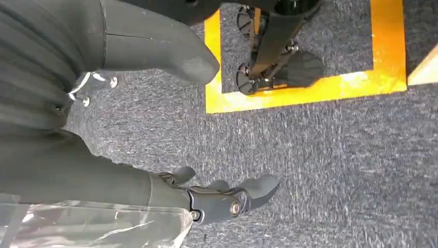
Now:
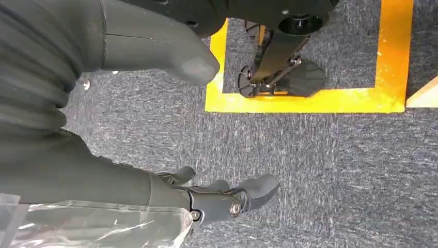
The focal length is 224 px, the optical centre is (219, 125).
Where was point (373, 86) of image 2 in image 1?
[372, 68]
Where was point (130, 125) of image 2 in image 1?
[133, 136]
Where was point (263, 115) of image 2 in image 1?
[265, 111]
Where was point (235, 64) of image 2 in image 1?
[232, 64]
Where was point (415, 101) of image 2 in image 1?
[416, 78]
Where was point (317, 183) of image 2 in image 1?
[328, 172]
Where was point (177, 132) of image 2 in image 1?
[181, 137]
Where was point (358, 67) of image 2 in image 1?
[354, 51]
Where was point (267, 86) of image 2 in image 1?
[266, 80]
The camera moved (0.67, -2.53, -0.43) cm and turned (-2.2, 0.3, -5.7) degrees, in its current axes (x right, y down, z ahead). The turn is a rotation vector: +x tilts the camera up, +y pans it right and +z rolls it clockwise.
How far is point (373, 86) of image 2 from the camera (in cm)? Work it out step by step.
In image 1: (372, 68)
Lens distortion: small
Corrected for the turn = (372, 68) rotated by (2.2, -0.3, 5.7) degrees = (377, 75)
Disparity in y = 75 - 86 = -11 px
Pixels from centre = 75 - 125 = -50 px
Depth = (focal length * move down - pixels from centre * move ahead) / disparity = (224 * (-2.53) - (-50) * (-0.43)) / (-11) = (-566.72 - 21.5) / (-11) = -588.22 / (-11) = 53.5 cm
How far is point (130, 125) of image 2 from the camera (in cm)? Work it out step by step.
In image 1: (133, 136)
Lens distortion: small
Corrected for the turn = (133, 136) rotated by (2.2, -0.3, 5.7) degrees = (131, 119)
Disparity in y = 119 - 125 = -6 px, too small to triangulate
Estimated depth ~ 88.9 cm
